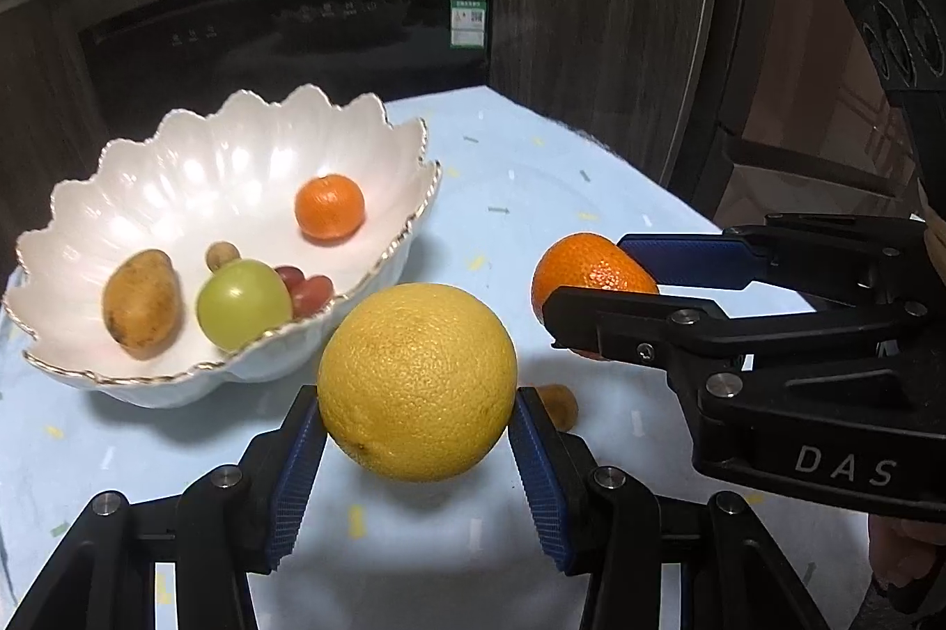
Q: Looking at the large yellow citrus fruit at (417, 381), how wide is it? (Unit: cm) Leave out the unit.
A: 4.9
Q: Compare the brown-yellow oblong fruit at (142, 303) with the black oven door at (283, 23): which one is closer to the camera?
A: brown-yellow oblong fruit
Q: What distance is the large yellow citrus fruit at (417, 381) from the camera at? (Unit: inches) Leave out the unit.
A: 3.6
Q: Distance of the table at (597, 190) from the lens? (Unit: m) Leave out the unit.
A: 0.316
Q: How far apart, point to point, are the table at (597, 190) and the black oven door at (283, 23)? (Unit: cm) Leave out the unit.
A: 42.1
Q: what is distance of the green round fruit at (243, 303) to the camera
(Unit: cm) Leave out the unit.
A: 18.3
